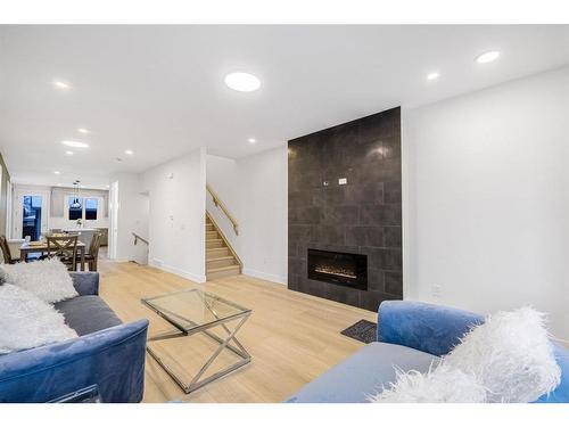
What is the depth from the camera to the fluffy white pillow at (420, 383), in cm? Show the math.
Edges: (368, 397), (486, 396)
Actual size across the line of sight ≈ 33.2 cm
Apparent size = √((486 − 368)² + (397 − 396)²) = 118 px
Focal length ≈ 250 px
Distance = focal length × actual size / apparent size = 250 × 33.2 / 118 = 70.3 cm
